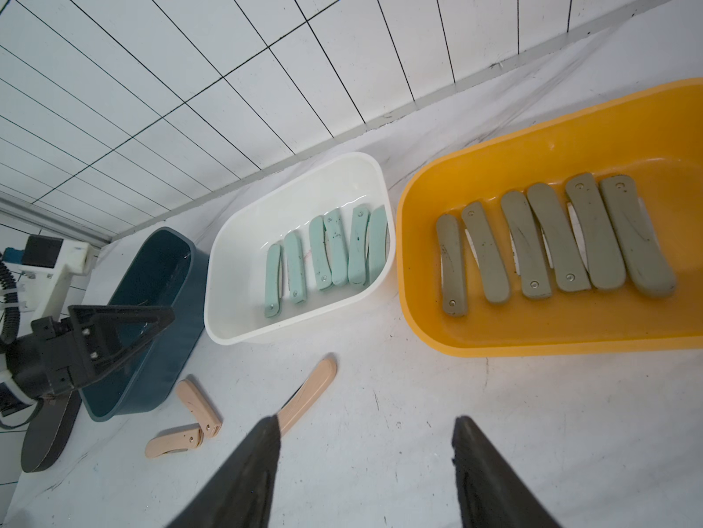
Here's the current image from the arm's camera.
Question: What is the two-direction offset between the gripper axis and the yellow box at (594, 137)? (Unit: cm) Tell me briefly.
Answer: Move 18.2 centimetres right and 6.7 centimetres up.

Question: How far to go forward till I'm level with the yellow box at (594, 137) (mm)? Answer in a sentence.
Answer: Along the tool axis, the yellow box at (594, 137) sits beyond the tool tip by 195 millimetres.

